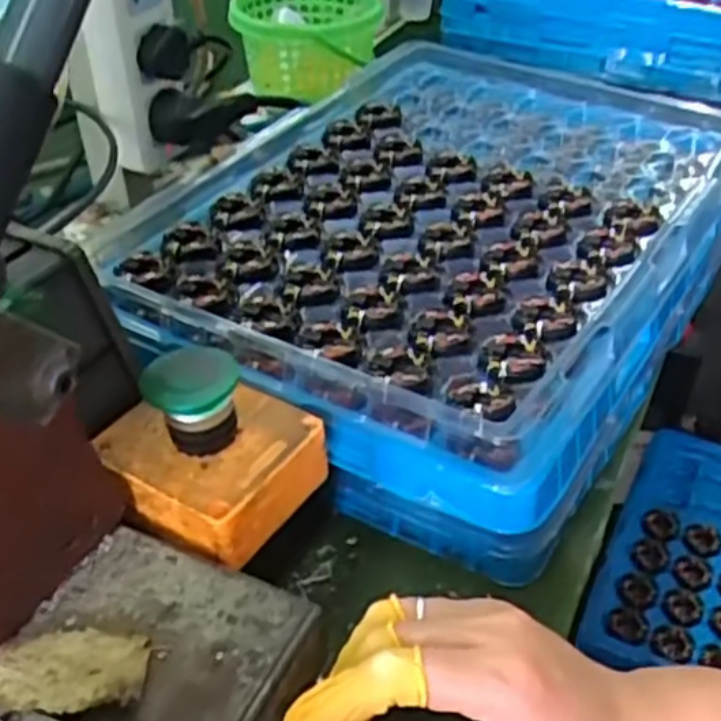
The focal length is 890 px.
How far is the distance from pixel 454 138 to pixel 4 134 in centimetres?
46.4

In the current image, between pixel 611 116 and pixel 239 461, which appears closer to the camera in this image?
pixel 239 461

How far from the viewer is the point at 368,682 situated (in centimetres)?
29.1

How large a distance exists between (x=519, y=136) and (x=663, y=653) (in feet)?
1.342

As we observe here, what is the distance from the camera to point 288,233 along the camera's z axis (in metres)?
0.507

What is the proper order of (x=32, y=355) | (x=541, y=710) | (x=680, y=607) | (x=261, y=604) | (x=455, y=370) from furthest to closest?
(x=680, y=607) > (x=455, y=370) > (x=261, y=604) > (x=541, y=710) > (x=32, y=355)

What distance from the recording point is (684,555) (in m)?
0.755

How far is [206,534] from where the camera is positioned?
1.161 ft

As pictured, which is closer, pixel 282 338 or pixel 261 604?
pixel 261 604

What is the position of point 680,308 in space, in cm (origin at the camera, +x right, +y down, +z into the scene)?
(18.6, -3.0, 50.8)

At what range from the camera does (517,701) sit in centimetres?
29.1

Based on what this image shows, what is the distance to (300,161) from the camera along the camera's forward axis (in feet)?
1.875

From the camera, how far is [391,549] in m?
0.415

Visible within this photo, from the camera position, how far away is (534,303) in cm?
44.6

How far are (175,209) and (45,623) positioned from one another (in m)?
0.269

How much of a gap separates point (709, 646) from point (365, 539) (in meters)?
0.408

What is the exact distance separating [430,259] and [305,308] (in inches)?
3.06

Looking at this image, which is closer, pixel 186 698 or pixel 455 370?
pixel 186 698

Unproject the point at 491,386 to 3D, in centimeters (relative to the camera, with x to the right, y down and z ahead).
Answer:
(5.9, 1.2, 39.9)

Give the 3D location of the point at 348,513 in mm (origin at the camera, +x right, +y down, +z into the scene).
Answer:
(-6, 74, 429)

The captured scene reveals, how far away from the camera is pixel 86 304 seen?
374mm

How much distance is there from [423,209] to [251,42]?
1.022 ft

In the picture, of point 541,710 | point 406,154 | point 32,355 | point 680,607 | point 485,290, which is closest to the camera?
point 32,355
